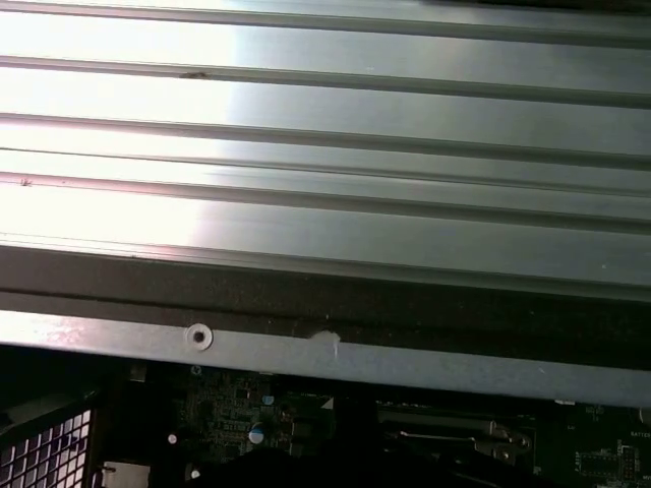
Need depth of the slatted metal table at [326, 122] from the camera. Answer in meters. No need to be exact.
Roughly 0.26 m.
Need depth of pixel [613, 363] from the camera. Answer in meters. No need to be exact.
Roughly 0.07 m.
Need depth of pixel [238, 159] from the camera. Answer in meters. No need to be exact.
Roughly 0.26 m.
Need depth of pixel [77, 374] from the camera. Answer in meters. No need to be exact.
Roughly 0.14 m.
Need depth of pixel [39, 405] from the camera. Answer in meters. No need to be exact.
Roughly 0.13 m.
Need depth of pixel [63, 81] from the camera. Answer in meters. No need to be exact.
Roughly 0.27 m.
